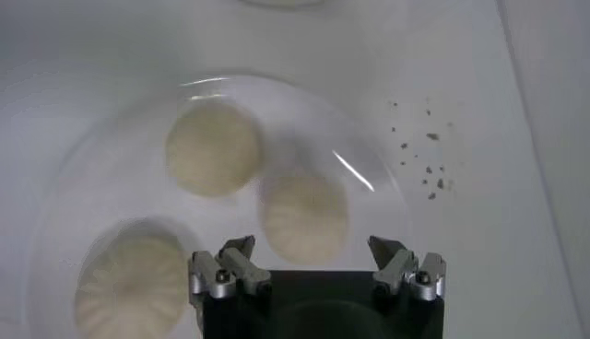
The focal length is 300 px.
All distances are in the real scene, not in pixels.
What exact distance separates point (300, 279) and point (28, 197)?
0.801 ft

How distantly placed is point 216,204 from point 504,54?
41.7cm

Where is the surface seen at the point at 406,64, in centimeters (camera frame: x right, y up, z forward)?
(12.9, 12.7, 36.2)

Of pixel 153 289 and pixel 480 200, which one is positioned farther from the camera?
pixel 480 200

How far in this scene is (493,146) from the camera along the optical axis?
1.214ft

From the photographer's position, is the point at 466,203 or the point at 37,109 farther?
the point at 466,203

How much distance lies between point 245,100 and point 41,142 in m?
0.179

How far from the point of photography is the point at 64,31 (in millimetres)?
279

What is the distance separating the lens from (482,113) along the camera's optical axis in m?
0.375

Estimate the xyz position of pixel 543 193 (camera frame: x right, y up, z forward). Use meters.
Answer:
(0.306, -0.029, 0.373)

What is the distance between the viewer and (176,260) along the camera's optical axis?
0.259 meters

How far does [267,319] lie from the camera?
12.8 cm

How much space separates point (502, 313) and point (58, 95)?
500 mm

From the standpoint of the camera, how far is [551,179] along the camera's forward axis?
0.374 metres

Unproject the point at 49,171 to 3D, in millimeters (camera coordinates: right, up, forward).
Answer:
(-212, -1, 255)

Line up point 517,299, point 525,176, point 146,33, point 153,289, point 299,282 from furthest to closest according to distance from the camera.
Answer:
point 525,176
point 517,299
point 146,33
point 153,289
point 299,282

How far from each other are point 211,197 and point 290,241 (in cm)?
8.5

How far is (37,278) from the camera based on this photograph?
223 mm

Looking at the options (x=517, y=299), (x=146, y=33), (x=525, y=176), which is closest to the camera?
(x=146, y=33)

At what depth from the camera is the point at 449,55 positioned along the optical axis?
1.246ft

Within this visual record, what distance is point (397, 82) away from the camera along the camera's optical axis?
35.4 cm

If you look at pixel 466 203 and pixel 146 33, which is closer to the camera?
pixel 146 33

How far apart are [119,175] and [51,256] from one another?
0.077m
